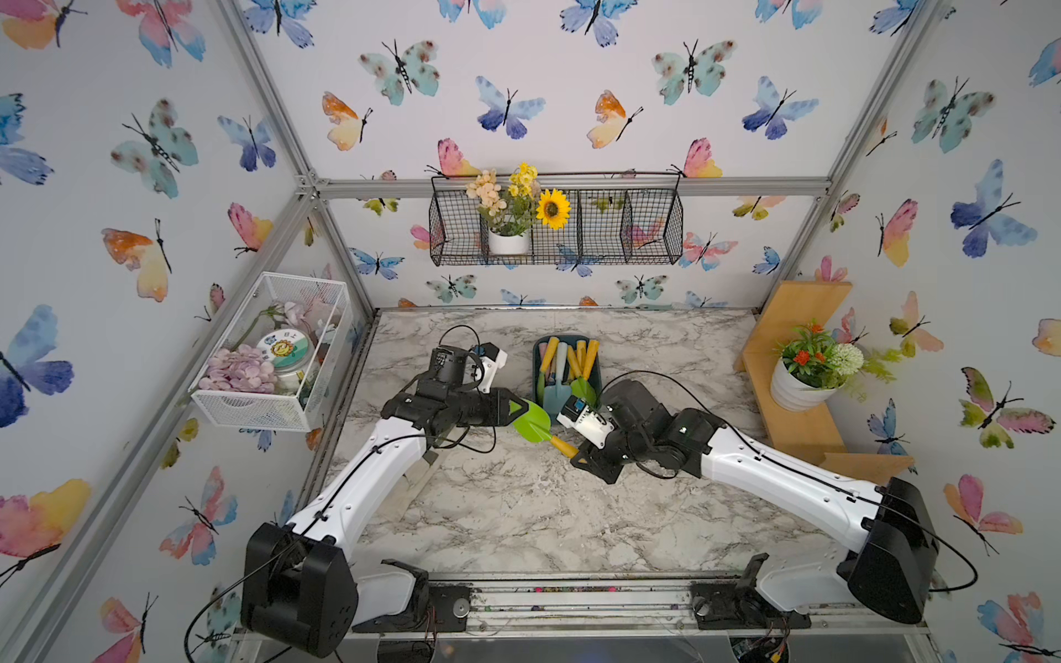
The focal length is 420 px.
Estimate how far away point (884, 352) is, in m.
0.811
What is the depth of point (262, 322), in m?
0.753
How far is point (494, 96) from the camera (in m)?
0.834
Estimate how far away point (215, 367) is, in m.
0.605
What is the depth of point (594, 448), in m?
0.671
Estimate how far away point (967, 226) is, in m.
0.656
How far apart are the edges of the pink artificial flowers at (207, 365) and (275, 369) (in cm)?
8.4
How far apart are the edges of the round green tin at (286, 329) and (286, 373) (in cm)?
7.7
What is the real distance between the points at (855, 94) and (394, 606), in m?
1.235
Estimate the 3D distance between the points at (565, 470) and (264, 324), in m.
0.656
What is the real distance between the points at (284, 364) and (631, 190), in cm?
77.2
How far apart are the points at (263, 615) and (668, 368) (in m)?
0.938
